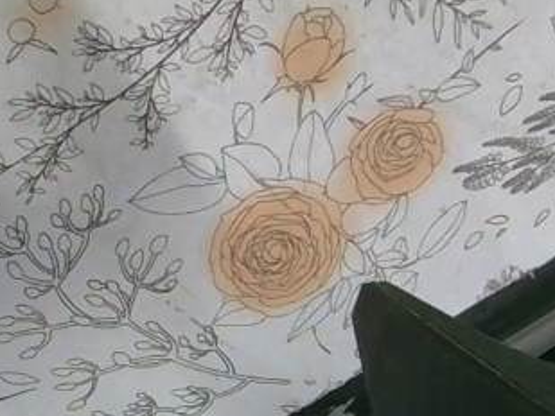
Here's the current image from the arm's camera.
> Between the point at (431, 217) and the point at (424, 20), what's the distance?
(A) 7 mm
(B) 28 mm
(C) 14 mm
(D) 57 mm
(D) 57 mm
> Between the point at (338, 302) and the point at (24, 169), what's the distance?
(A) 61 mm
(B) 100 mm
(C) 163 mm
(B) 100 mm
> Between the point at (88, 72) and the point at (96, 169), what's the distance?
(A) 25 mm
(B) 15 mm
(A) 25 mm
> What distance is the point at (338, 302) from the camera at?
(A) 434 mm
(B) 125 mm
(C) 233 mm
(C) 233 mm
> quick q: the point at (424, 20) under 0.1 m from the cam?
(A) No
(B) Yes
(A) No
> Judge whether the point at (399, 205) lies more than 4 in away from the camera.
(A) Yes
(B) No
(A) Yes
